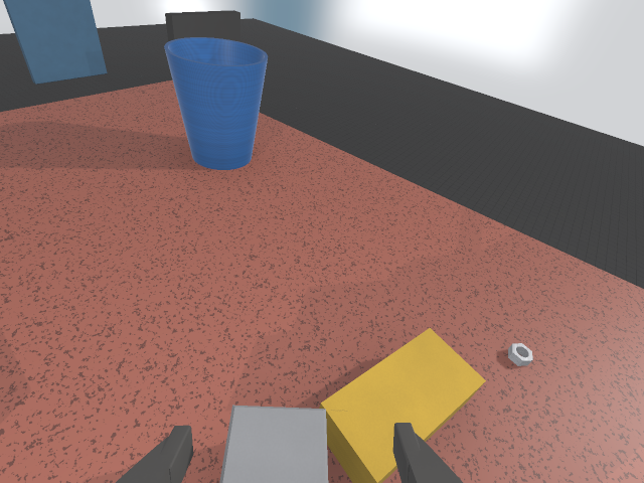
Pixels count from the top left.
camera to the cup at <217, 97> distance pls
Measure in inches. Return JSON. Answer: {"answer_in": 12.1}
What distance is the block at <396, 396> from the camera at, in inches? Return JSON. Answer: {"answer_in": 7.1}
Depth estimate for the cube at <276, 446>, please. Measure in inches. Return JSON. Answer: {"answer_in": 5.5}
Check which of the point at <103, 171> and the nut at <522, 352> is farther from the camera. Return JSON. Answer: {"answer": "point at <103, 171>"}
Does the point at <230, 306> lie farther from the camera than the point at <140, 144>? Return JSON. Answer: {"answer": false}
distance camera the point at <13, 245>
Measure in inches. Return JSON. Answer: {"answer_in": 9.9}
